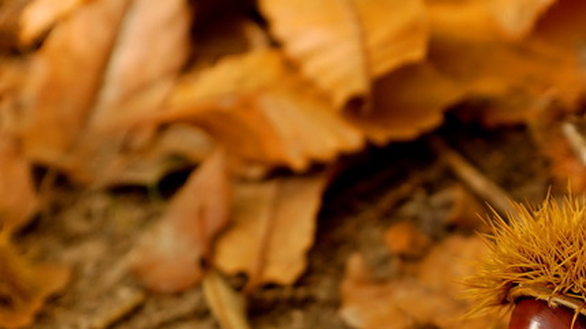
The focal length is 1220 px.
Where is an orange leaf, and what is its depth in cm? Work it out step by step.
Position in the image: (261, 112)
Edges: (179, 85), (362, 145)
Apparent span = sqrt((362 - 179)**2 + (145 - 85)**2) = 193 px
Physical span ~ 5.5 cm
Distance from the camera = focal length * physical span / apparent span = 1220 * 5.5 / 193 = 34.8 cm
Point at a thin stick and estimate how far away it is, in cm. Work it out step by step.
Position in the image: (474, 179)
Edges: (430, 138), (512, 215)
Apparent span = sqrt((512 - 430)**2 + (215 - 138)**2) = 112 px
Physical span ~ 3.2 cm
Distance from the camera = focal length * physical span / apparent span = 1220 * 3.2 / 112 = 34.9 cm
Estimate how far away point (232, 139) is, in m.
0.358
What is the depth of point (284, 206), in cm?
35.0
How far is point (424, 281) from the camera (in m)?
0.331
